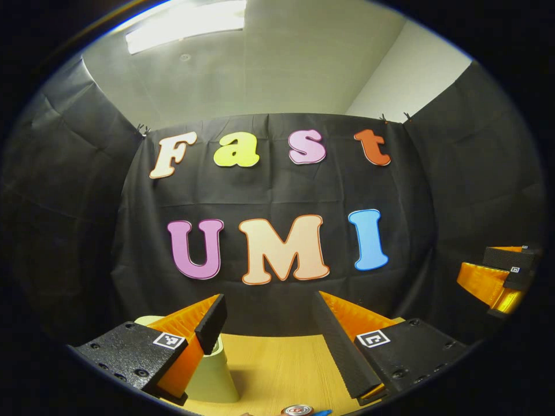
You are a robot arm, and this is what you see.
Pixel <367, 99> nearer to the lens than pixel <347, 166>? no
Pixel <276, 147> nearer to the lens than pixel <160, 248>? no
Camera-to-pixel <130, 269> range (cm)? 65.4
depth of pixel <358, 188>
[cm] 76.3
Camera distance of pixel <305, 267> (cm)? 66.9
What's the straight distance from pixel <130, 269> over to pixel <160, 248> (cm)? 23.7
